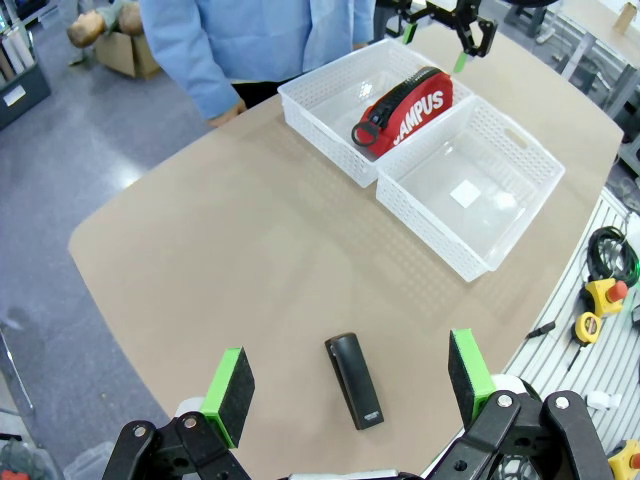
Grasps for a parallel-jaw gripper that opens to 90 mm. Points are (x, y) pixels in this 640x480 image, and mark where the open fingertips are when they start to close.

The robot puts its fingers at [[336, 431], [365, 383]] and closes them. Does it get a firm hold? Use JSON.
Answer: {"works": false, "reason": "finger_hits_object"}

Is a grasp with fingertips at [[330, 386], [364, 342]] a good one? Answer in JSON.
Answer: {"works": true}

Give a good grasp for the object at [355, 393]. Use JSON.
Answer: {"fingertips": [[332, 387], [372, 373]]}

